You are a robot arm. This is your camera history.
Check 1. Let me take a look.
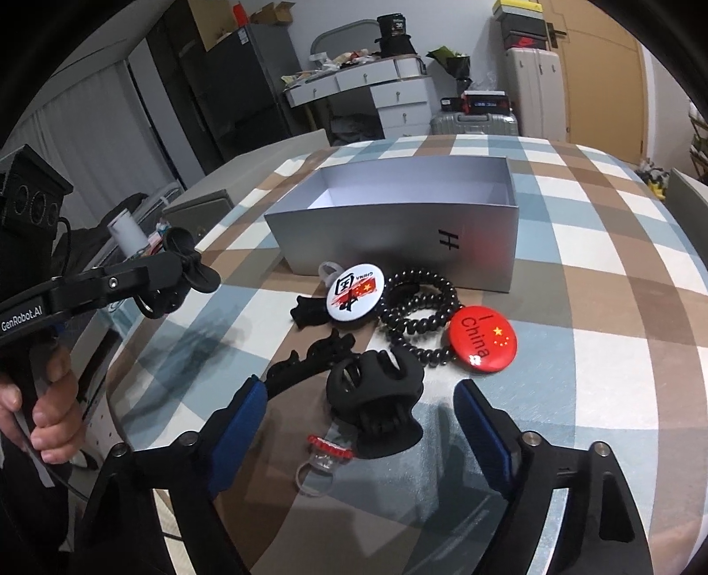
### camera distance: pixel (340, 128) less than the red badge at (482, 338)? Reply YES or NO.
NO.

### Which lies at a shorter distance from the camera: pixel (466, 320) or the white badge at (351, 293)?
Pixel (466, 320).

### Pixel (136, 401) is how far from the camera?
183 mm.

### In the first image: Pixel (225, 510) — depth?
108 mm.

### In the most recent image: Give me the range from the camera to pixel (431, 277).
171 mm.

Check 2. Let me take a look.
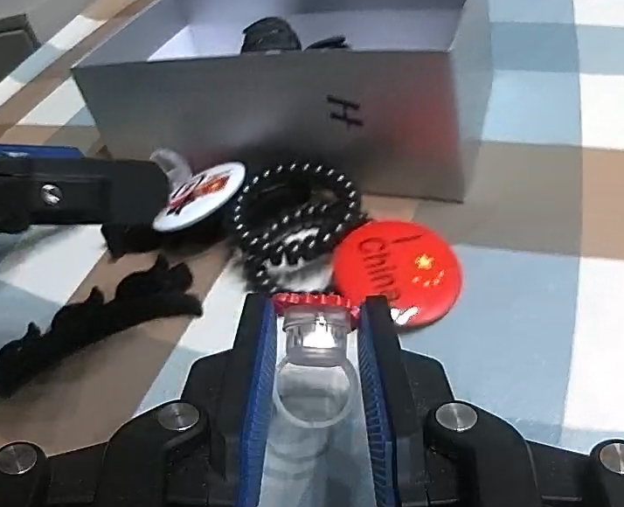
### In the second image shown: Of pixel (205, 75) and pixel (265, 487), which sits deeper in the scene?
Pixel (205, 75).

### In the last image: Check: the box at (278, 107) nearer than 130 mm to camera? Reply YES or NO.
NO.

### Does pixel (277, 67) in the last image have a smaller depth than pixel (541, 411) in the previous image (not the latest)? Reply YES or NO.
NO.

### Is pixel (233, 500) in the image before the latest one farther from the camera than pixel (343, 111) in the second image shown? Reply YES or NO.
NO.

